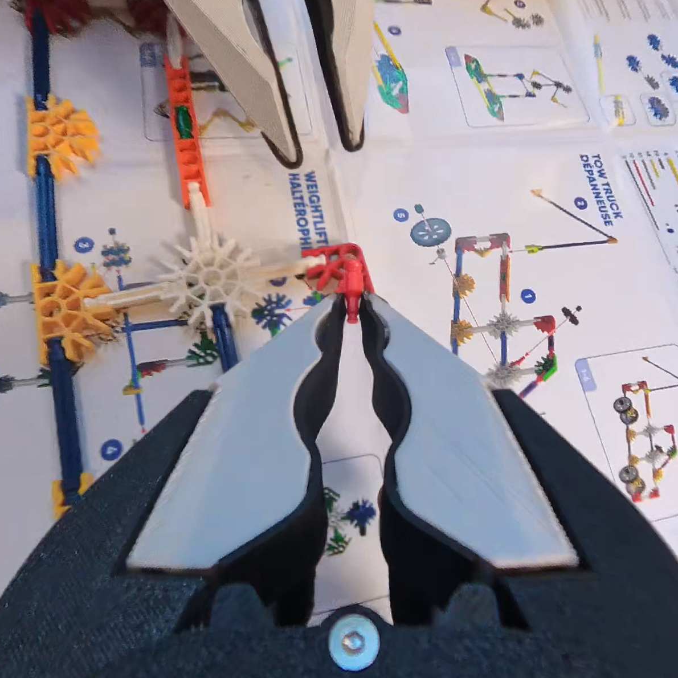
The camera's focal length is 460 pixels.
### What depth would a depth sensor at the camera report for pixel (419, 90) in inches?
roughly 8.9 inches

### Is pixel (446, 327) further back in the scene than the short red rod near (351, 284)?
yes

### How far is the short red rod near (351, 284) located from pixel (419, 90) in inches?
roughly 5.3 inches

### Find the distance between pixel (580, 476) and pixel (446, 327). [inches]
roughly 4.4 inches

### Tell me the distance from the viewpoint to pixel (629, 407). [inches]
roughly 7.2 inches

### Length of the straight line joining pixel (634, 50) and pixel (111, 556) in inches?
roughly 13.3 inches

